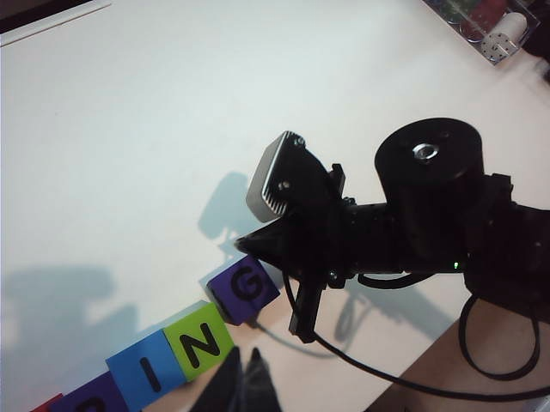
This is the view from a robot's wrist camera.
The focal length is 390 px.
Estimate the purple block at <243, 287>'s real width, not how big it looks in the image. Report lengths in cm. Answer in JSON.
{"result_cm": 5.3}
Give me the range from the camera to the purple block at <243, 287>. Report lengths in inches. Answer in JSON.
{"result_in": 14.6}
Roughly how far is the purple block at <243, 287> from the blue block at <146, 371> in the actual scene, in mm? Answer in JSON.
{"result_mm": 107}
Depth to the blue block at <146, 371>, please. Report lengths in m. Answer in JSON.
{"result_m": 0.335}
